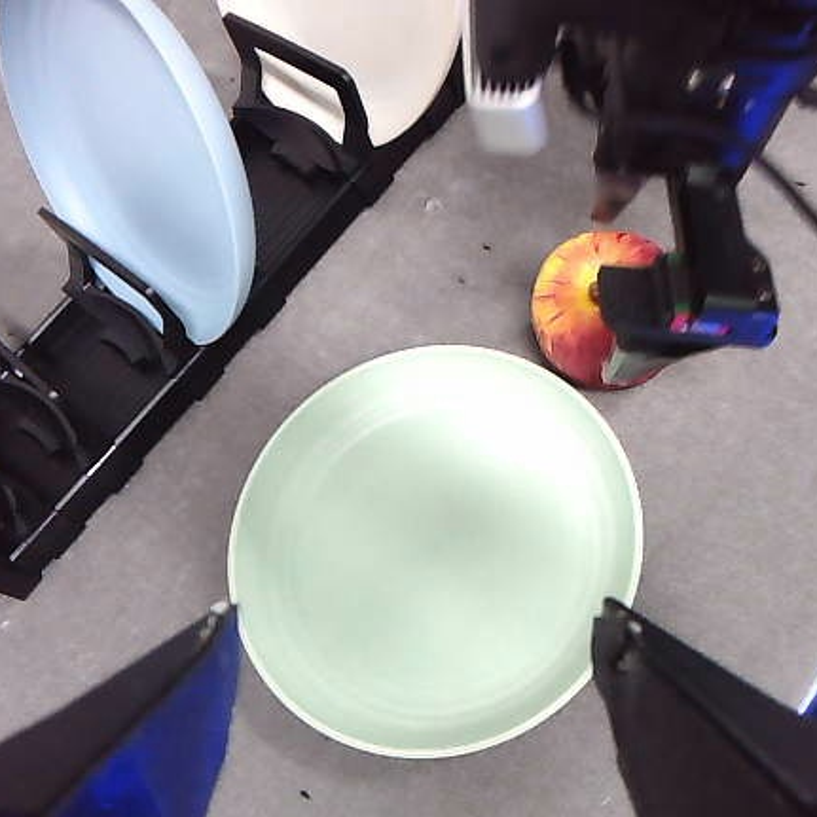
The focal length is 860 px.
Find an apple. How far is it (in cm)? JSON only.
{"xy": [565, 315], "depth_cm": 39.6}
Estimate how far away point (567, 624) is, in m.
0.396
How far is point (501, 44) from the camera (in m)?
0.257
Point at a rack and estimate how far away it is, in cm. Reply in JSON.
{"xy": [84, 363], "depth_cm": 52.6}
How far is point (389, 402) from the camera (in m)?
0.460
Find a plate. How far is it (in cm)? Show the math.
Pixel: (436, 546)
Edge pixels: (333, 738), (532, 365)
Size in pixels = √((532 − 333)² + (738 − 365)²) = 423 px
Actual size ≈ 20.2 cm
Depth = focal length × actual size ÷ size in pixels = 860 × 20.2 ÷ 423 = 41.1 cm
